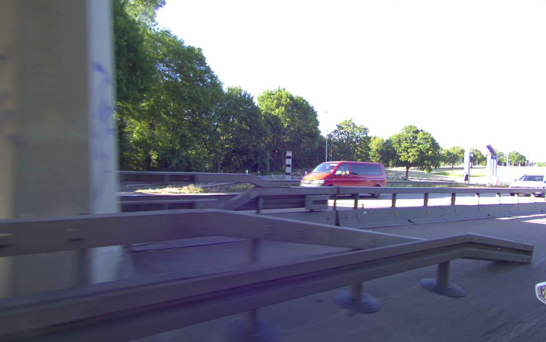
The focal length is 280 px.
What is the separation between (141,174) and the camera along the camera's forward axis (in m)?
4.66

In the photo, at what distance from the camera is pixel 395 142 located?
71.9 meters

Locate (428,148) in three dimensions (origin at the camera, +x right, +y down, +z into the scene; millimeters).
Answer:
(38862, -5519, 70543)

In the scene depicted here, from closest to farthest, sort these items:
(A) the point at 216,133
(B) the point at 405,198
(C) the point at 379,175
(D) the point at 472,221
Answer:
1. (D) the point at 472,221
2. (B) the point at 405,198
3. (C) the point at 379,175
4. (A) the point at 216,133

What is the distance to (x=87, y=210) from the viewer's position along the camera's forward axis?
275 cm

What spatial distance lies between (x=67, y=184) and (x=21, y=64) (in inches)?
41.1

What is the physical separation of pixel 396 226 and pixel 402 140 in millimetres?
71029

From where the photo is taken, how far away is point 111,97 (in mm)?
21792

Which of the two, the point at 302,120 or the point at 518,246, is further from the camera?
the point at 302,120

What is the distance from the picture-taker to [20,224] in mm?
5618

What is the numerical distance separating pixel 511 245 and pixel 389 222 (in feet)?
8.90

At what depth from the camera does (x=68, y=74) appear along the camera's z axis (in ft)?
8.70

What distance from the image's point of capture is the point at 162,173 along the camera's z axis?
4.73m

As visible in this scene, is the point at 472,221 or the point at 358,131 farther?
the point at 358,131

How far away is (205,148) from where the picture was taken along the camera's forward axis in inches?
1384

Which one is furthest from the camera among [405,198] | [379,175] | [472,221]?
[379,175]

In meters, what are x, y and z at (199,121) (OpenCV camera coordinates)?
(-7.75, -5.01, 29.77)

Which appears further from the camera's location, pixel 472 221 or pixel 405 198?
pixel 405 198

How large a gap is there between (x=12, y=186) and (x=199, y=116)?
92.7 feet

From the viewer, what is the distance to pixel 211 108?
2866cm

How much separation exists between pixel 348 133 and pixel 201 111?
51.6 m

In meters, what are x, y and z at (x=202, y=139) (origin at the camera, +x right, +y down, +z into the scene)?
(-9.40, -4.09, 37.80)

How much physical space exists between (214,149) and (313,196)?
2958cm
